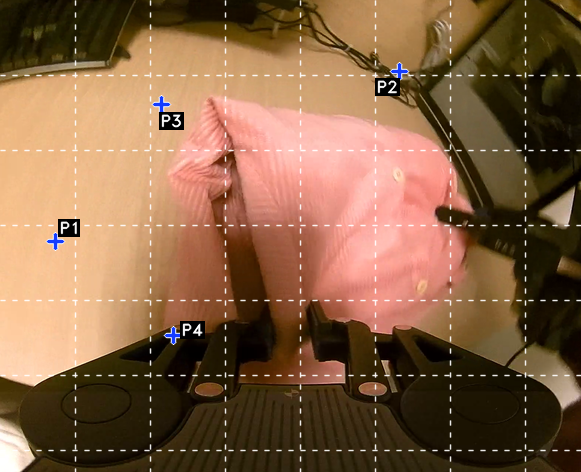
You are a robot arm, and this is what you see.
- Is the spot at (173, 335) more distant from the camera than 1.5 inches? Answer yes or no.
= yes
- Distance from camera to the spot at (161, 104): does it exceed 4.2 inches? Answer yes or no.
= yes
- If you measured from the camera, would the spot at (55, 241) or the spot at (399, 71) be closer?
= spot at (55, 241)
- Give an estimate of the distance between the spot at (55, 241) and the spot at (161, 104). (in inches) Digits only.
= 6.2
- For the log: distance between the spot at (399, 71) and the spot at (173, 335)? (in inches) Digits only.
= 25.5
